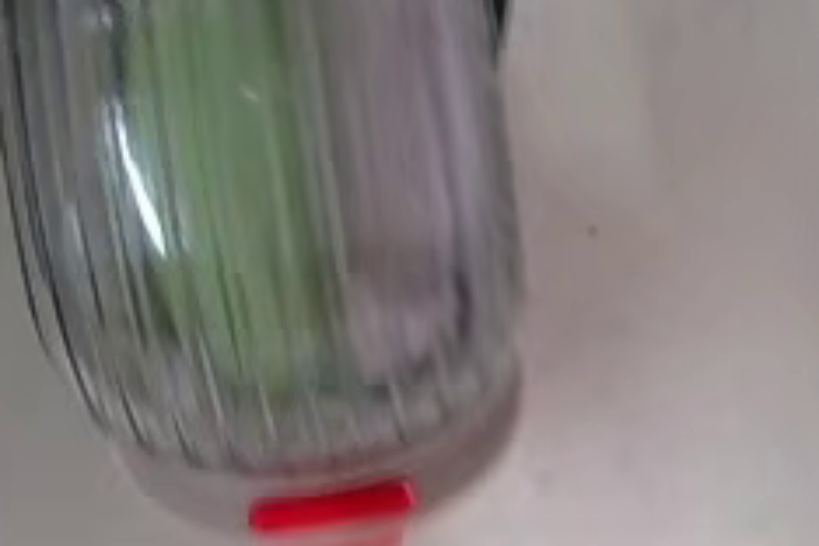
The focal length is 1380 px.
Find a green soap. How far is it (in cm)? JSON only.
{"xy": [229, 204], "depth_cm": 11.8}
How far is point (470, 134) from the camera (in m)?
0.123
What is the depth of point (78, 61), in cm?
12.1
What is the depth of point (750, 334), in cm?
20.8
